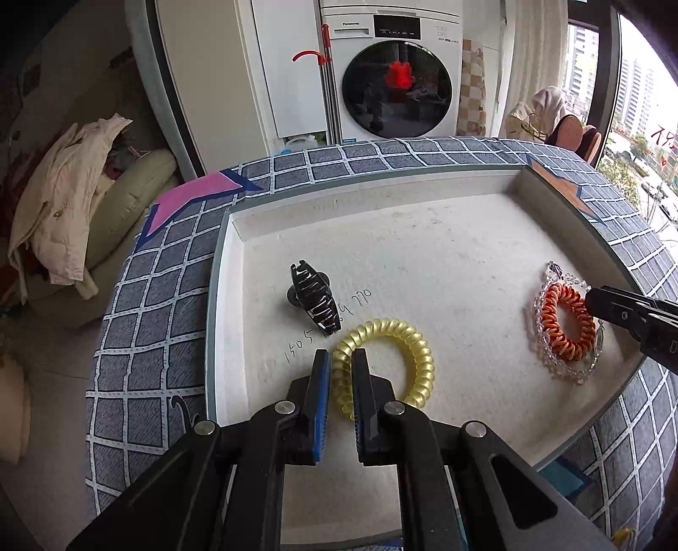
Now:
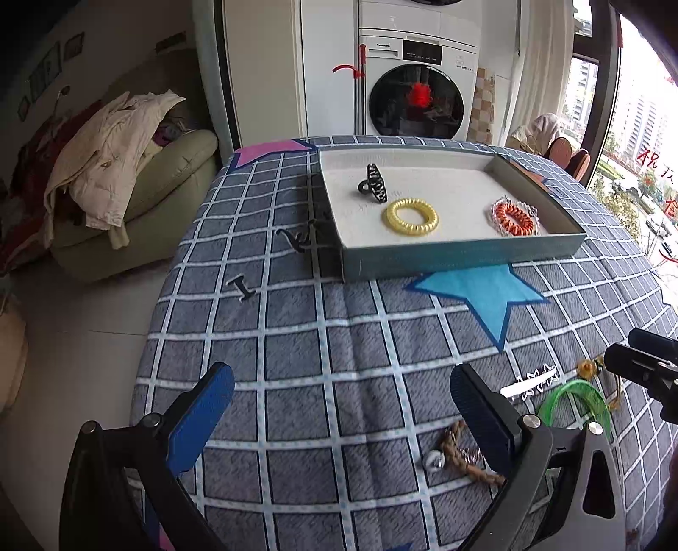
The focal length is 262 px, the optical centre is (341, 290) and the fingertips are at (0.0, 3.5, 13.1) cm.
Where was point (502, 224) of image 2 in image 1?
[550, 344]
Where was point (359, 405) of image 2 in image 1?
out of view
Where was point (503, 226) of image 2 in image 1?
[552, 347]
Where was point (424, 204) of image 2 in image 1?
[405, 332]
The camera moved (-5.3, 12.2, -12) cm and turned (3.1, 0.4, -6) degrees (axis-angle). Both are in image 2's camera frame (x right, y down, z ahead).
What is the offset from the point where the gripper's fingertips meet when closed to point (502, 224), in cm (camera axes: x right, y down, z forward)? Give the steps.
In image 1: (550, 344)
Lens distortion: too large to triangulate
Estimated depth ≈ 23.9 cm
Right of the camera ≈ 17.4 cm
Down from the camera ≈ -7.1 cm
Offset = (right, down, depth) - fingertips = (17.4, -7.1, 23.9) - (0.0, 3.5, 13.1) = (17.4, -10.6, 10.8) cm
Between the fingers? no
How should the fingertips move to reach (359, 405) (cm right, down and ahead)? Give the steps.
In image 1: out of view, so can't triangulate
Estimated depth ≈ 14.1 cm
Right of the camera ≈ 1.0 cm
Down from the camera ≈ 6.7 cm
Offset = (right, down, depth) - fingertips = (1.0, 6.7, 14.1) - (0.0, 3.5, 13.1) = (1.0, 3.2, 1.0) cm
Between the fingers? no
